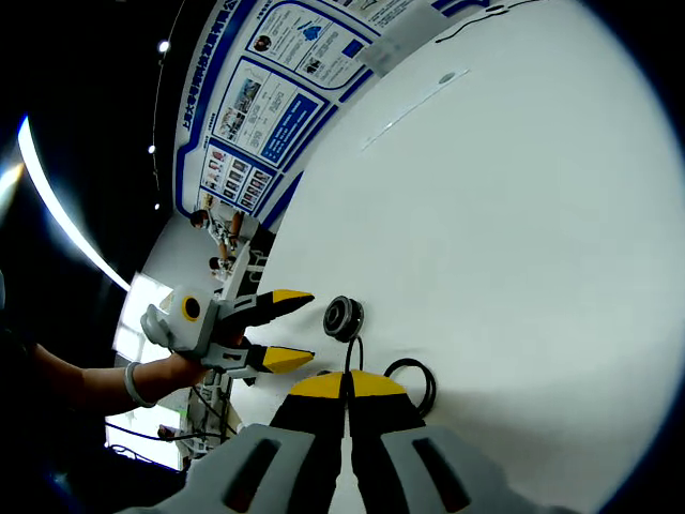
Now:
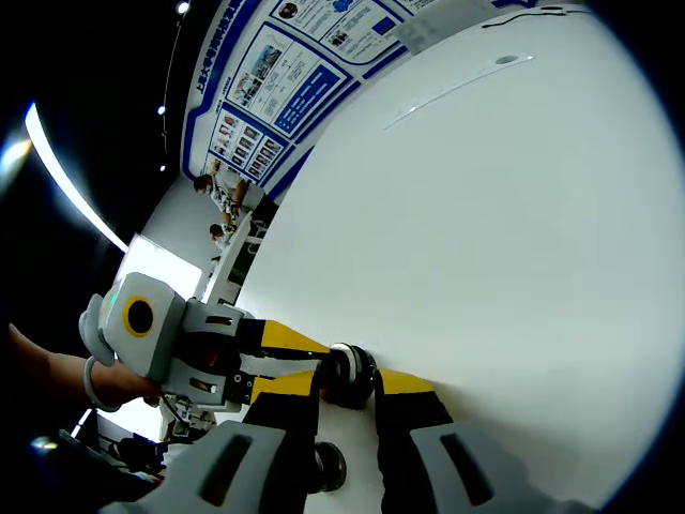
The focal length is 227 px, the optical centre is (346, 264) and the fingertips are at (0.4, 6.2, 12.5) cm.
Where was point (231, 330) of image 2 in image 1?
[253, 304]
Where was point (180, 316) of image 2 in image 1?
[216, 311]
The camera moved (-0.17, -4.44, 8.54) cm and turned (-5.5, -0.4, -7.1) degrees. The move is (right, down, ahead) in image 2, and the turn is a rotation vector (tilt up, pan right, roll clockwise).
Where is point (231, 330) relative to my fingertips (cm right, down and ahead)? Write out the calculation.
Same point in image 1: (253, 304)
Lens distortion: too large to triangulate
Depth by eye ≈ 14.2 cm
Right of the camera ≈ -8.2 cm
Down from the camera ≈ 4.7 cm
Offset = (right, down, depth) - fingertips = (-8.2, 4.7, 14.2) - (0.4, 6.2, 12.5) = (-8.6, -1.5, 1.7) cm
Between the fingers? no
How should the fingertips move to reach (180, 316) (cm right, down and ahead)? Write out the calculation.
Same point in image 1: (216, 311)
Lens distortion: too large to triangulate
Depth by eye ≈ 14.2 cm
Right of the camera ≈ -13.3 cm
Down from the camera ≈ 4.1 cm
Offset = (right, down, depth) - fingertips = (-13.3, 4.1, 14.2) - (0.4, 6.2, 12.5) = (-13.7, -2.1, 1.7) cm
Between the fingers? no
